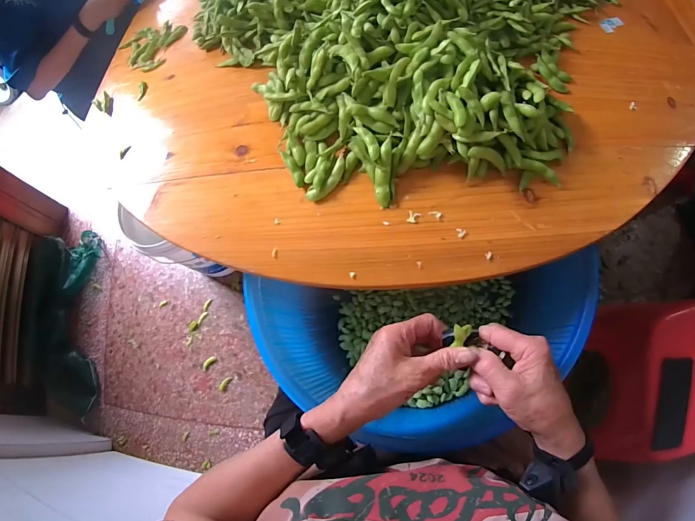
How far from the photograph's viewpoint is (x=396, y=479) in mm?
303

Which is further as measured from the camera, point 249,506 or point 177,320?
point 177,320

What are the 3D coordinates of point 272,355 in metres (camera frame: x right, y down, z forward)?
(-0.083, 0.107, 0.424)

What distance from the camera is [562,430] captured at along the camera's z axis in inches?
11.07

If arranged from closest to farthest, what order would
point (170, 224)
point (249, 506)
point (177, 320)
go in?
point (249, 506) < point (170, 224) < point (177, 320)

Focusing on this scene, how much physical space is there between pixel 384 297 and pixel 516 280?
19.7 centimetres

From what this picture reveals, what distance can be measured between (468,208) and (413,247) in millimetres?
69

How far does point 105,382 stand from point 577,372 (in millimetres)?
1594

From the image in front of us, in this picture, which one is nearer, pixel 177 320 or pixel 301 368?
pixel 301 368

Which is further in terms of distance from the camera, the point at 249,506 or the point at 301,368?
the point at 301,368

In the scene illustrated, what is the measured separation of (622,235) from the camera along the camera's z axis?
1.077 meters

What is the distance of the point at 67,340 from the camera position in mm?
1249

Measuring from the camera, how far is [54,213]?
4.583ft

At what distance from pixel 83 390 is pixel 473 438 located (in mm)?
1395

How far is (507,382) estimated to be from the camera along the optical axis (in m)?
0.299

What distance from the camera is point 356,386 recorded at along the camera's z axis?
0.328m

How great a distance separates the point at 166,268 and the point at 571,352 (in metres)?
1.284

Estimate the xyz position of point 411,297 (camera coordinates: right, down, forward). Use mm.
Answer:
(91, 55, 555)

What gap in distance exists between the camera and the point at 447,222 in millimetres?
376

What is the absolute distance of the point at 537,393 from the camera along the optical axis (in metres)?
0.285

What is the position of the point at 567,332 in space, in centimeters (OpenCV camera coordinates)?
(25.0, 8.9, 39.1)

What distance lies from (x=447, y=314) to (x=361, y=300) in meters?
0.125

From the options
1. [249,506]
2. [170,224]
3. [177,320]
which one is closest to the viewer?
[249,506]
